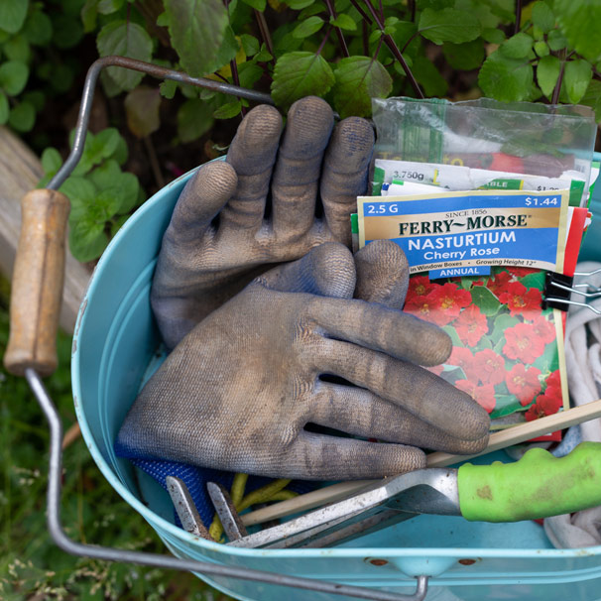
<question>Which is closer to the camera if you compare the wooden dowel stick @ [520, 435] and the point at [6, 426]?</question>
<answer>the wooden dowel stick @ [520, 435]</answer>
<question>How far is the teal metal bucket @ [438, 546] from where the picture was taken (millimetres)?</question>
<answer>508 mm</answer>
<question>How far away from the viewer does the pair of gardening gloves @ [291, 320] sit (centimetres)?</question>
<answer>46.1 cm</answer>
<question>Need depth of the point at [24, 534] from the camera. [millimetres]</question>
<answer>604 mm</answer>
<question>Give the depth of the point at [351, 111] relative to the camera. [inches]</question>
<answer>18.6 in</answer>
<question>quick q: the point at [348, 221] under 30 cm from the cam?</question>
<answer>no</answer>
